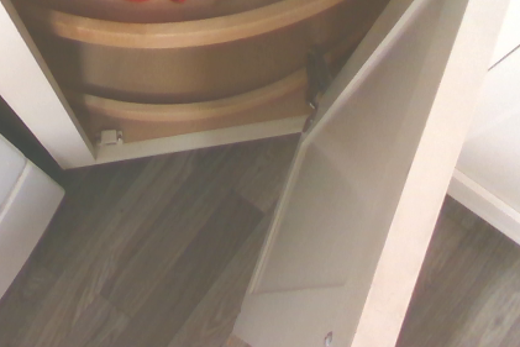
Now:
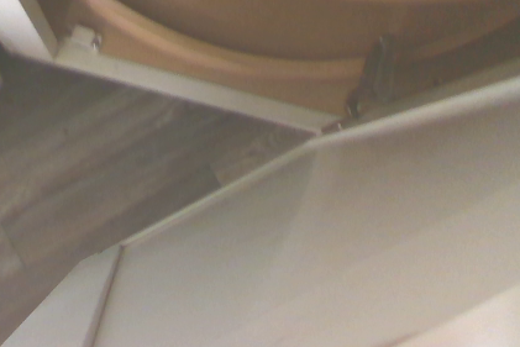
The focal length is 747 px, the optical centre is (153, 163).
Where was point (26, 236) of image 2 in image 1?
[124, 296]
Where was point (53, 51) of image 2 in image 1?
[94, 154]
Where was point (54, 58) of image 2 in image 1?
[96, 159]
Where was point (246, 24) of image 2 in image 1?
[216, 79]
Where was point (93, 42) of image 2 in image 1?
[117, 137]
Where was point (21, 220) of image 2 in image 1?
[116, 286]
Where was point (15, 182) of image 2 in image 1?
[100, 260]
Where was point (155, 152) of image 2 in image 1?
[190, 197]
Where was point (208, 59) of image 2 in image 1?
[201, 113]
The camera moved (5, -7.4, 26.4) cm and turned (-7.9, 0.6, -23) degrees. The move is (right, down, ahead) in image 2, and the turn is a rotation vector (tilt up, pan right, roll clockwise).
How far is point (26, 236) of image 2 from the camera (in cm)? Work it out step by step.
Same point in image 1: (124, 296)
Lens distortion: small
Corrected for the turn = (124, 296) rotated by (7.9, -0.6, 23) degrees = (88, 171)
Disparity in y = 171 − 236 = -65 px
Pixels from centre = 171 − 163 = 8 px
Depth = (focal length × move down − pixels from centre × move ahead) ÷ disparity = (747 × (-7.4) − 8 × 26.4) ÷ (-65) = (-5527.8 − 211.2) ÷ (-65) = -5739 ÷ (-65) = 88.3 cm
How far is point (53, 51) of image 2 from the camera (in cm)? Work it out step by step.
Same point in image 1: (94, 154)
Lens distortion: small
Corrected for the turn = (94, 154) rotated by (7.9, -0.6, 23) degrees = (114, 29)
Disparity in x = 114 − 53 = 61 px
Pixels from centre = 114 − 153 = -39 px
Depth = (focal length × move right − pixels from centre × move ahead) ÷ disparity = (747 × 5 − (-39) × 26.4) ÷ 61 = (3735 − (-1029.6)) ÷ 61 = 4764.6 ÷ 61 = 78.1 cm
